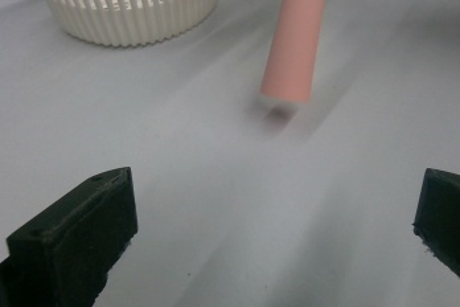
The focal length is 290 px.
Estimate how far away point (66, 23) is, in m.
0.215
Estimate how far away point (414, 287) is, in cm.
13.5
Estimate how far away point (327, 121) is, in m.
0.195
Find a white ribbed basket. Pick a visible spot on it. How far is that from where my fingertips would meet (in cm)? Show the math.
Where the fingertips would meet: pixel (274, 178), depth ≈ 11.4 cm
White ribbed basket: pixel (109, 23), depth ≈ 20.7 cm
Forward = object depth - fingertip depth = 20.7 - 11.4 = 9.3 cm
Right of the fingertips ≈ -11.2 cm
Down from the fingertips ≈ -10.6 cm
Straight-line distance = √(forward² + right² + down²) = √(9.3² + (-11.2)² + (-10.6)²) = 18.0 cm
